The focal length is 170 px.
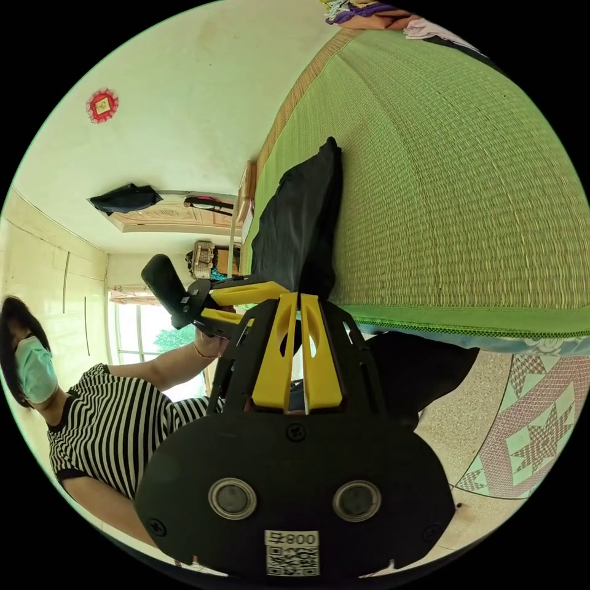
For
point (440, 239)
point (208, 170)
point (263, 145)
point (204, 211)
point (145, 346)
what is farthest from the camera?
point (145, 346)

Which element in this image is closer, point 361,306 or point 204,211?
point 361,306

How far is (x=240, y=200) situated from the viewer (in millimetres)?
1351

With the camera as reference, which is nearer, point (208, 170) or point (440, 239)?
point (440, 239)

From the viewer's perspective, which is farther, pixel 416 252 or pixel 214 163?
pixel 214 163

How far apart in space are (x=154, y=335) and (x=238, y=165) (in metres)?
4.239

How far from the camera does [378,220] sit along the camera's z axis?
0.210 meters

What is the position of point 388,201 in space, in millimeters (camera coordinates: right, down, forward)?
(121, -132, 192)

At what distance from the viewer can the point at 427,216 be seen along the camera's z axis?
142 millimetres

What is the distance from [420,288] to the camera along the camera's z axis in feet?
0.506

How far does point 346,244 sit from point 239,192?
5.533 ft

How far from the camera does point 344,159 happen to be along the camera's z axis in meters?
0.268

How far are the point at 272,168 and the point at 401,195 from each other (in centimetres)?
84.8

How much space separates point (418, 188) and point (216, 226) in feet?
10.103

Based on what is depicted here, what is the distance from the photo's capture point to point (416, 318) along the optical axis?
15.3 cm

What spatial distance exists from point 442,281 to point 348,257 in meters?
0.151

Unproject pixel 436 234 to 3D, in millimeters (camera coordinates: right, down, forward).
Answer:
(141, -66, 135)

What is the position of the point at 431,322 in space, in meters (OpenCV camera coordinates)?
(0.129, 0.022, 0.138)

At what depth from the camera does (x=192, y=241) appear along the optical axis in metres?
2.815

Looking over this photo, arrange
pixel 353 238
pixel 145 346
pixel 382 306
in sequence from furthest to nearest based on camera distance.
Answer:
pixel 145 346 → pixel 353 238 → pixel 382 306

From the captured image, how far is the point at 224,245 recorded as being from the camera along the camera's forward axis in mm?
3188

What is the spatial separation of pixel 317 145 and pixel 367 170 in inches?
10.23

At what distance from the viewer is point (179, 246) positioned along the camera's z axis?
2945 millimetres
